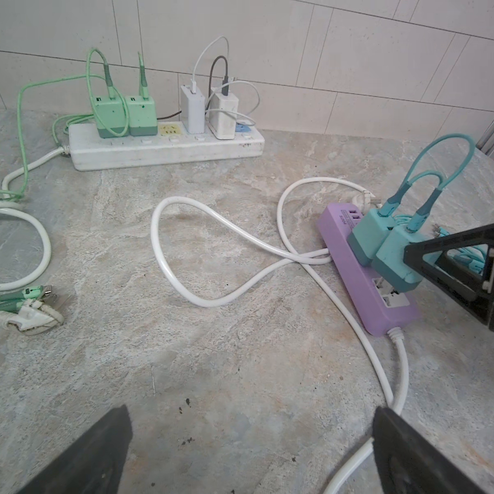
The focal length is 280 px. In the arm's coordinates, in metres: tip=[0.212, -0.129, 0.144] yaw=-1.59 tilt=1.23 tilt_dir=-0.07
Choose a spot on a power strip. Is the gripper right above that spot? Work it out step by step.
Power strip: at (352, 278)
Where the gripper would land: (216, 486)
Error right in the picture ≈ 0.140 m
Error up in the picture ≈ 0.175 m
Picture right, in the arm's axes = (cos(yaw), sin(yaw)) = (cos(-1.59), sin(-1.59)) = (-0.019, -1.000)
Picture up, in the arm's axes = (-sin(yaw), cos(yaw)) = (1.000, -0.019)
Move = error right × picture right + error up × picture up = 0.140 × (-0.019, -1.000) + 0.175 × (1.000, -0.019) = (0.172, -0.143) m
New position = tip + move = (0.212, -0.129) + (0.172, -0.143) = (0.384, -0.272) m
Distance to move = √(0.172² + (-0.143)²) = 0.224 m
Lined up (within 0.02 m)? 0.224 ≥ 0.02, so no
